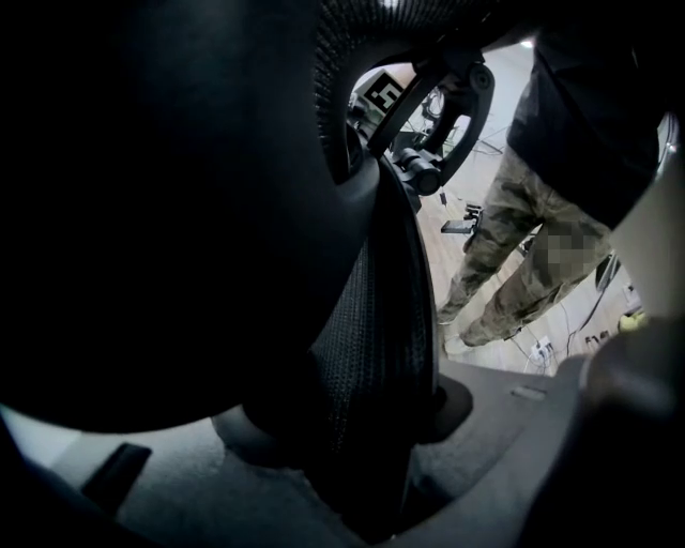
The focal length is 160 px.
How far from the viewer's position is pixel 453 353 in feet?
2.543

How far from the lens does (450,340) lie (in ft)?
2.636

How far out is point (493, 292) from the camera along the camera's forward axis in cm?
95.0

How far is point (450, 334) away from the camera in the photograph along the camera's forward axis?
84.6 cm

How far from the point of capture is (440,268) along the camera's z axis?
3.664 ft

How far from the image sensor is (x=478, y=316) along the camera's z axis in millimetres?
876
